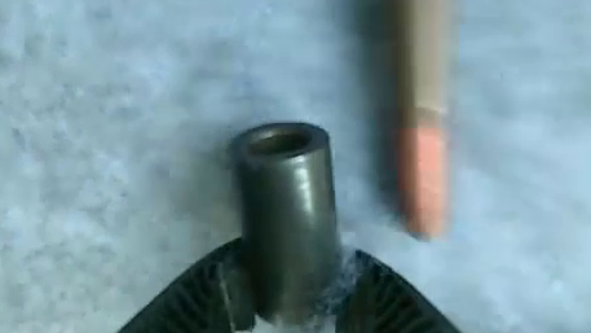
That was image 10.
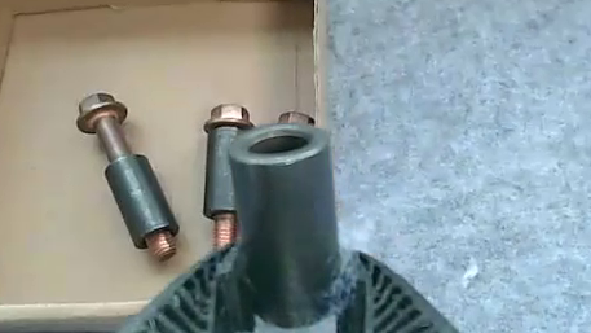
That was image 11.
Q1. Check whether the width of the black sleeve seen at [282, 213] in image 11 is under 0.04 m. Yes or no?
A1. Yes.

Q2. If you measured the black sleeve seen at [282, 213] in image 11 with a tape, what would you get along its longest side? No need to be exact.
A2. 0.04 m.

